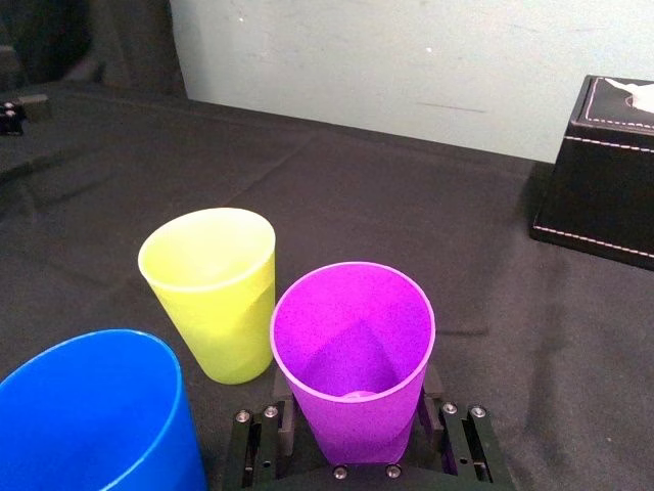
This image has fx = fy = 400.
The yellow-green cup near (211,291): how long? Give it in centimetres. Format: JSON
Answer: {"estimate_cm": 9.1}
How much is the width of the yellow-green cup near (211,291)? Give it in centimetres. Format: JSON
Answer: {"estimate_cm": 5.5}
Is it the purple cup near (353,352) or the black leather tissue box that's farther from the camera? Format: JSON
Answer: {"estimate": "black leather tissue box"}
